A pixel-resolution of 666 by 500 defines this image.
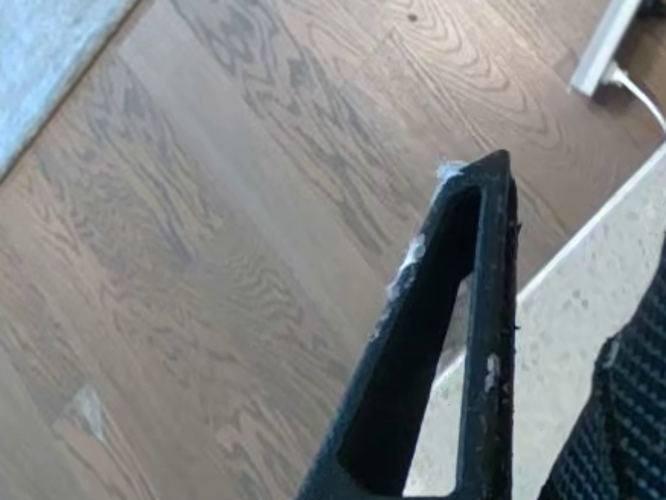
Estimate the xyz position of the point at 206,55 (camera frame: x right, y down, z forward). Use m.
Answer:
(-0.201, -0.328, 1.718)

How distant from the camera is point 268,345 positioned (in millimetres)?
1598

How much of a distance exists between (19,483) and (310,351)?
67.5cm

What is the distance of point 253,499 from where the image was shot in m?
1.597

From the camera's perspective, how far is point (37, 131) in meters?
1.944

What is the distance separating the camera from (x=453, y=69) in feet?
4.707

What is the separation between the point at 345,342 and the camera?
1513 millimetres

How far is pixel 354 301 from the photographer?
150.8 centimetres

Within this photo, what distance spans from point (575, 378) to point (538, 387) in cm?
1.7

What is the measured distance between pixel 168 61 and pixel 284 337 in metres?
0.536

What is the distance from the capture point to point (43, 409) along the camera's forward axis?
1.881 metres

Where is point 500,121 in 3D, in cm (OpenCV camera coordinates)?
(24.2, -18.5, 138.3)

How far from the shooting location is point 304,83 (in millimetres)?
1594

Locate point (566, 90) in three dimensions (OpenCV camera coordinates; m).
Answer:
(0.325, -0.223, 1.324)

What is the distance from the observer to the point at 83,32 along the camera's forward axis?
1.896 m
